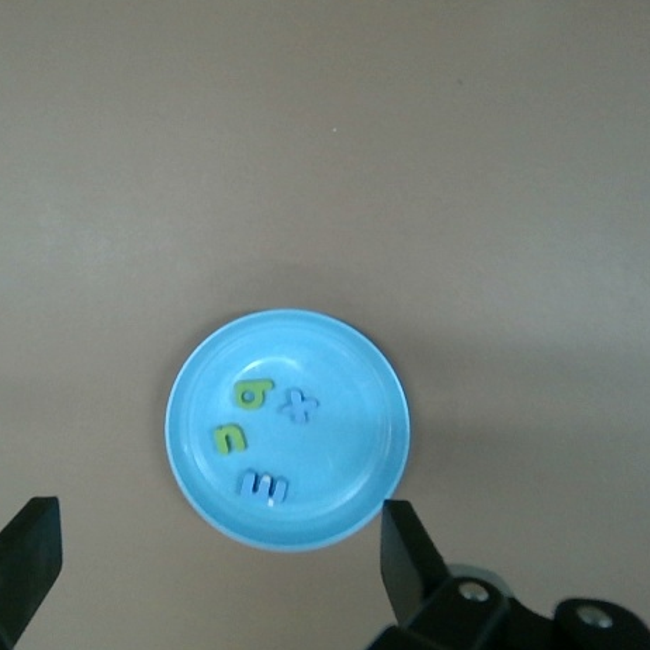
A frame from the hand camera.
Fingertips to the blue plate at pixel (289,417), what's the distance in centimetres? Format: JSON
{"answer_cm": 30}

